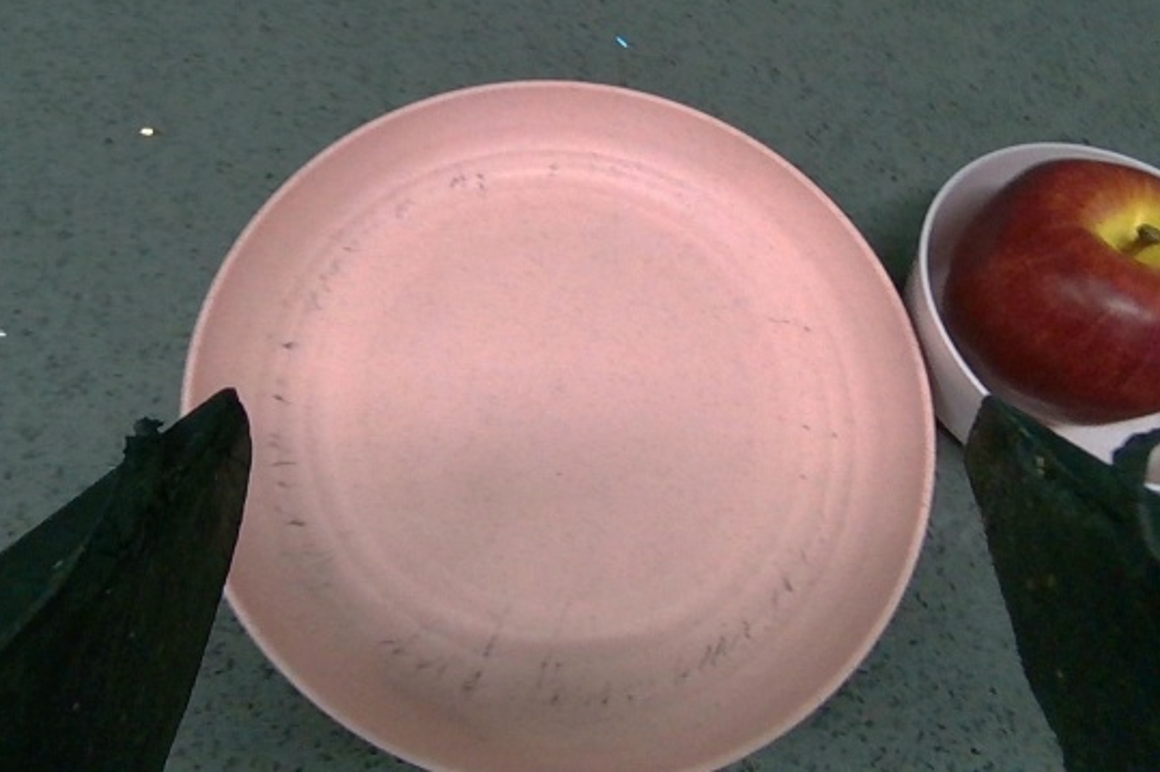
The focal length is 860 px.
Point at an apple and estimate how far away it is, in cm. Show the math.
Location: (1079, 267)
Endpoints: (1077, 160), (1077, 422)
Size in pixels = 422 - 160 = 262 px
True size ≈ 7.9 cm
Distance = focal length × true size / size in pixels = 860 × 7.9 / 262 = 25.9 cm
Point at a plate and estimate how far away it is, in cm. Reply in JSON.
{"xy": [577, 373], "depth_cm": 28.3}
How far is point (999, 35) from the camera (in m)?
0.39
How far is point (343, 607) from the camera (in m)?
0.24
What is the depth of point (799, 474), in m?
0.27
